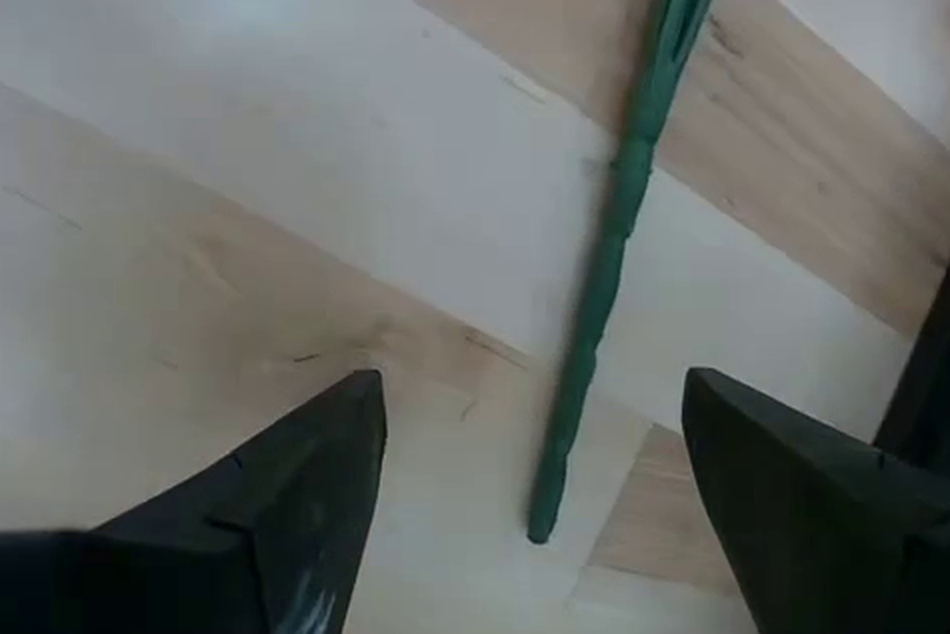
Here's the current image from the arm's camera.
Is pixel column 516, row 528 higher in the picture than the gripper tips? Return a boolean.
False.
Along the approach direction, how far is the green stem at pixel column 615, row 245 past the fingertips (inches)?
0.8in.
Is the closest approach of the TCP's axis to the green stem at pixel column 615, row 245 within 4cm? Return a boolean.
True
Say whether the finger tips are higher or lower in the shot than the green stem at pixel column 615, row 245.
Lower.
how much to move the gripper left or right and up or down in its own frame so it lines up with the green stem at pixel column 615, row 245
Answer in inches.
0.6in right and 0.8in up.
